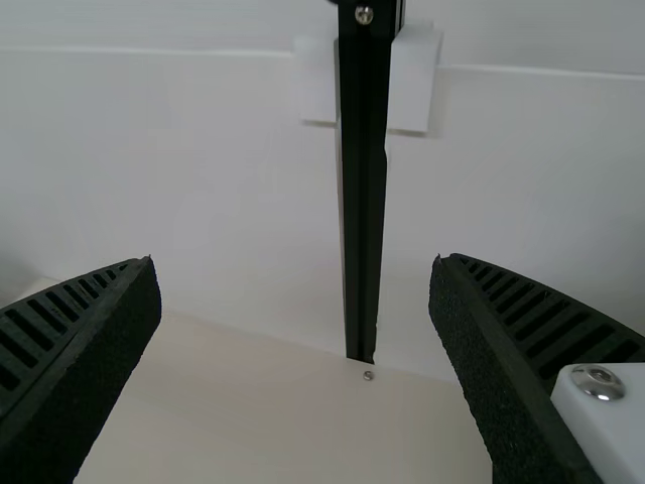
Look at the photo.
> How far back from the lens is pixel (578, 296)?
35.9 cm.
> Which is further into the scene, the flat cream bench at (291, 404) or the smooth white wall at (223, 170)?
I'd go with the flat cream bench.
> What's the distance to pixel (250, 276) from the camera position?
It's 50.2 cm away.
